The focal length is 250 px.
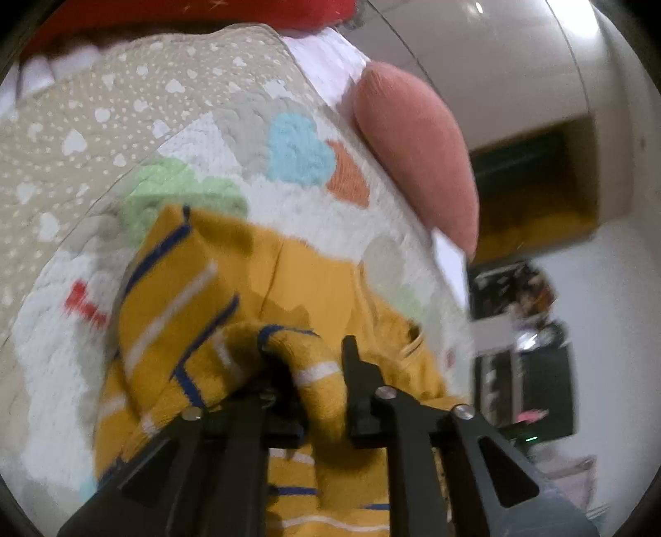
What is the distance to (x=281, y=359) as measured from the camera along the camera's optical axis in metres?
0.078

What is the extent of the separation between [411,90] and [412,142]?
8.4 cm

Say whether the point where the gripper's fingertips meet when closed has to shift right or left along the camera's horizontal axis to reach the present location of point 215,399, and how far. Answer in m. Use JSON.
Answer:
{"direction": "left", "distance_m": 0.038}

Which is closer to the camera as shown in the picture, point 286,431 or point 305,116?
point 286,431

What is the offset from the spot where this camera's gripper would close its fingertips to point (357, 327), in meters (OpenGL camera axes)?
(0.025, -0.006, -0.072)

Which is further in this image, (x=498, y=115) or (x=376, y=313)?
(x=498, y=115)

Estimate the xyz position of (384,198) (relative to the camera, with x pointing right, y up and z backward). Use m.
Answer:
(0.082, 0.113, -0.350)

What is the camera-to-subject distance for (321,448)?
6.6 centimetres

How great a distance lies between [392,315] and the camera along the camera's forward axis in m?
0.268

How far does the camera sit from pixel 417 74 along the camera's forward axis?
129.2 centimetres

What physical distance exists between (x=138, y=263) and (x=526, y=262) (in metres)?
2.630

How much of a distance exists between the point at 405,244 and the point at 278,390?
1.098 ft

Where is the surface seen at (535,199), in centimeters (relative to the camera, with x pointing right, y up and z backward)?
(245.2, 91.3, -214.9)

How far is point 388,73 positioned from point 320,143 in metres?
0.188

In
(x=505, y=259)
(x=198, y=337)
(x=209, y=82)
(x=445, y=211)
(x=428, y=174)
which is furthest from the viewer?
(x=505, y=259)

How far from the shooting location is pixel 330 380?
0.076 m

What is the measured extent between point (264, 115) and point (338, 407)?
0.761 ft

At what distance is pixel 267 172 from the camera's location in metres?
0.190

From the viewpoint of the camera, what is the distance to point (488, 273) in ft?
6.942

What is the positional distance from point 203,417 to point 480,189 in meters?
3.493

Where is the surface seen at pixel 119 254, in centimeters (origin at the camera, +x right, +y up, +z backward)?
(-10.2, 1.1, -9.3)

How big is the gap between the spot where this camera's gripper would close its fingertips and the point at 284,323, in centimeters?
3.8

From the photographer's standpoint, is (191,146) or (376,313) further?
(376,313)

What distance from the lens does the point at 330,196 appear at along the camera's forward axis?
0.251 meters

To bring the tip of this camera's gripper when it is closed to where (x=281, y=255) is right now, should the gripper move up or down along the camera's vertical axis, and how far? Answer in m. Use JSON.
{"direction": "up", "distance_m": 0.049}

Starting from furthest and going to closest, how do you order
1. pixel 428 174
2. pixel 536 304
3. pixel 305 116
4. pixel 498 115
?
pixel 536 304 > pixel 498 115 > pixel 428 174 > pixel 305 116

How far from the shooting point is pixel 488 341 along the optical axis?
155.9 cm
